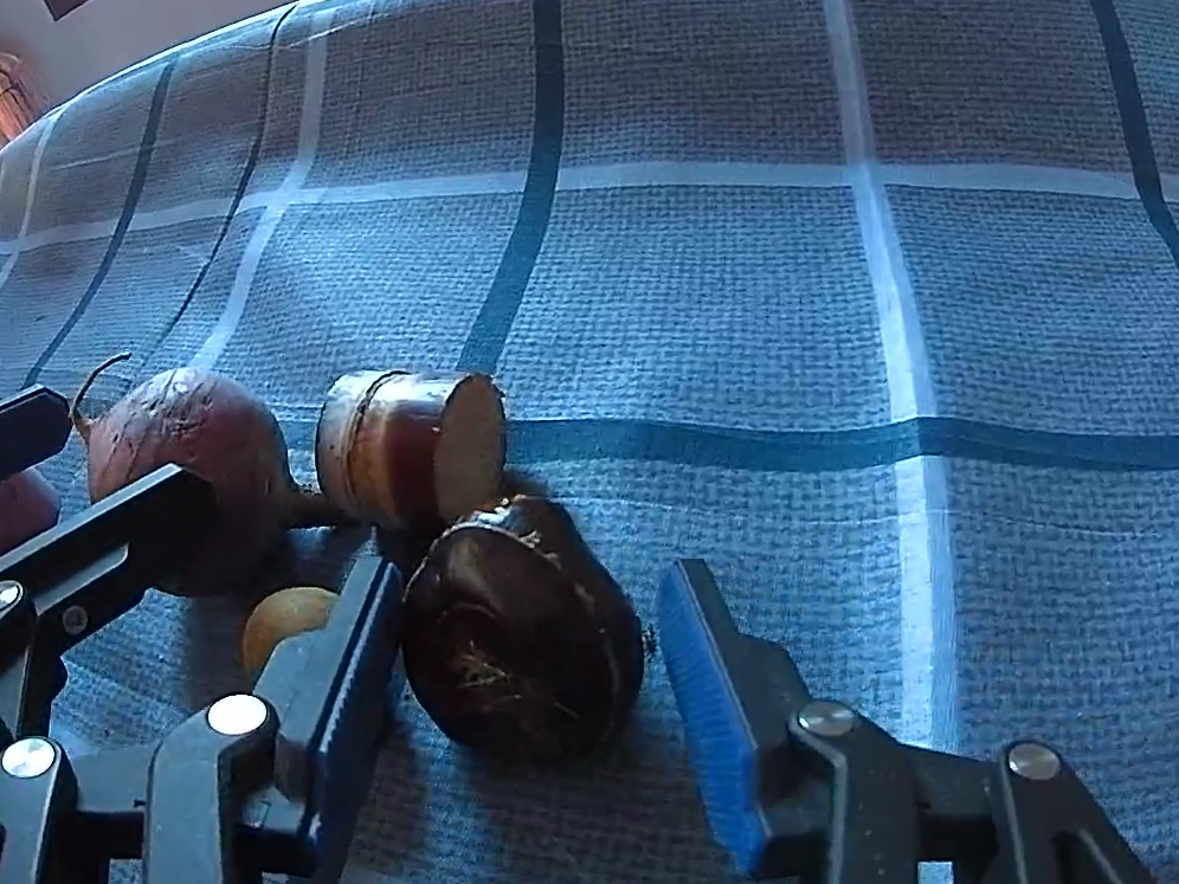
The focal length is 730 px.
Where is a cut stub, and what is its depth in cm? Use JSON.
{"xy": [408, 452], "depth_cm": 13.7}
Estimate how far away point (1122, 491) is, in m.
0.113
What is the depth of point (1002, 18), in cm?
18.2
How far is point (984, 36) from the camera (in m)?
0.185
